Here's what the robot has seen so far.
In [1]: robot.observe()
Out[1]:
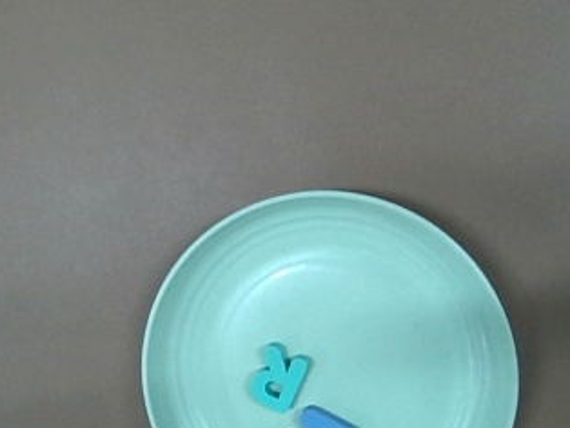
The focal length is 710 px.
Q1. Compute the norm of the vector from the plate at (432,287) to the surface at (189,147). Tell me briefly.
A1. Around 0.156 m, point to point.

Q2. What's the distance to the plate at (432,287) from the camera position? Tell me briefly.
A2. Around 0.377 m.

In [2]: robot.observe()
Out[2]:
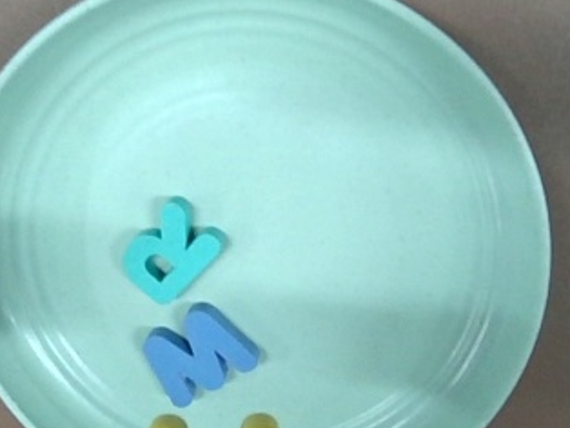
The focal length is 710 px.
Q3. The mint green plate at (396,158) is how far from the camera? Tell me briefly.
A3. Looks like 0.237 m.

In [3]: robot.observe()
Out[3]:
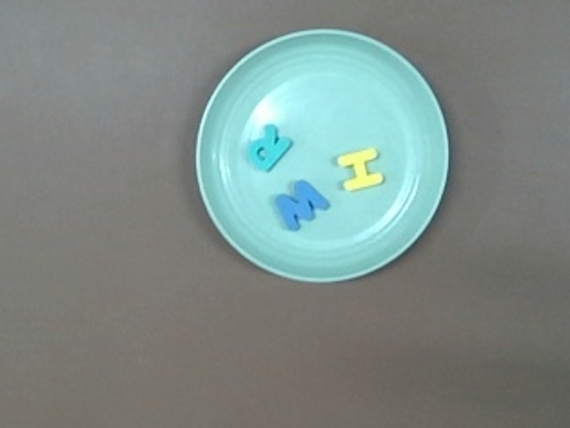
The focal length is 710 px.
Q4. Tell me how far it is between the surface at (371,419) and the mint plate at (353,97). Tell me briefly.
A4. Estimated: 0.277 m.

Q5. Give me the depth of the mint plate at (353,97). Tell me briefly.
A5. About 0.575 m from the camera.

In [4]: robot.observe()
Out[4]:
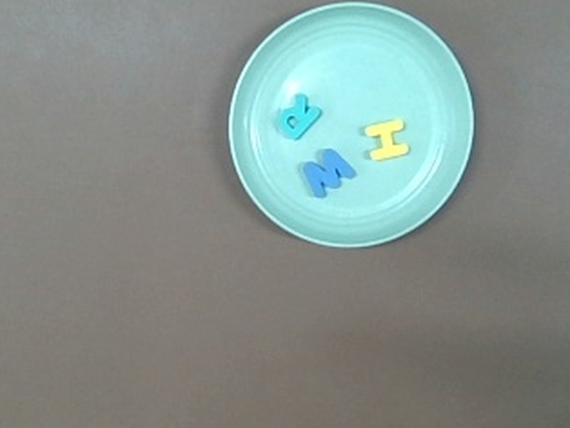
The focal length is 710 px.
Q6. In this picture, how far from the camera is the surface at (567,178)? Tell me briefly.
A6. About 0.613 m from the camera.

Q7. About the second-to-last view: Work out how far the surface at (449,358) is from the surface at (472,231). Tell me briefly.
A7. Approximately 0.111 m.

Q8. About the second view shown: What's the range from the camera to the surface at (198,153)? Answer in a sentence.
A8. The surface at (198,153) sits about 0.241 m away.

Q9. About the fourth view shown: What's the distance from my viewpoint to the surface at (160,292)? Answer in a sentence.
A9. I'd estimate 0.634 m.

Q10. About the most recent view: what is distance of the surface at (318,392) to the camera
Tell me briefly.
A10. Roughly 0.645 m from the viewpoint.

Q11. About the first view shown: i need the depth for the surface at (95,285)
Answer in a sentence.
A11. Its depth is about 0.413 m.

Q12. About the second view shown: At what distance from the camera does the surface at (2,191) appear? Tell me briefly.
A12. Approximately 0.236 m.

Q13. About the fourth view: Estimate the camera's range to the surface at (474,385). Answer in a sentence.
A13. The camera is 0.642 m from the surface at (474,385).

